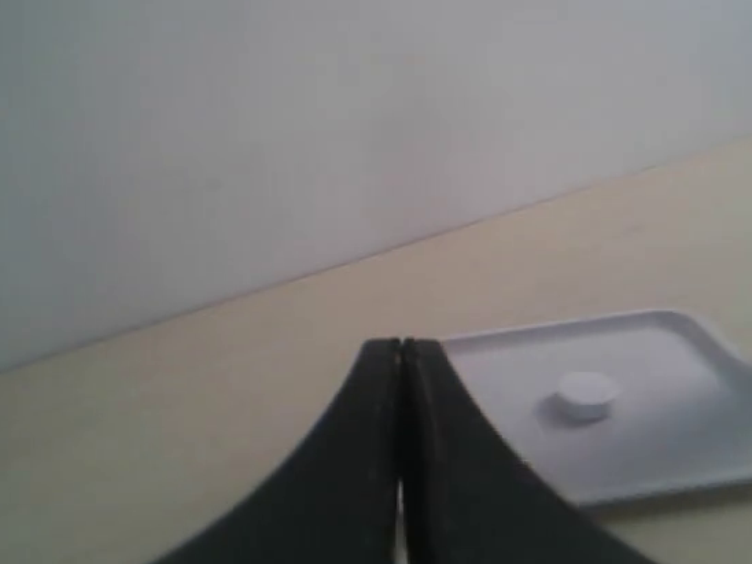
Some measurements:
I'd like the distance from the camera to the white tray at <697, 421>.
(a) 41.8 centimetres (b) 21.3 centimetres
a
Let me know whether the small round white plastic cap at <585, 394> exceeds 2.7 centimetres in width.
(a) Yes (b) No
a
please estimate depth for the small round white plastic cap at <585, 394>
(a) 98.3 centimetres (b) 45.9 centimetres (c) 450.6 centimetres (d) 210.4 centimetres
b
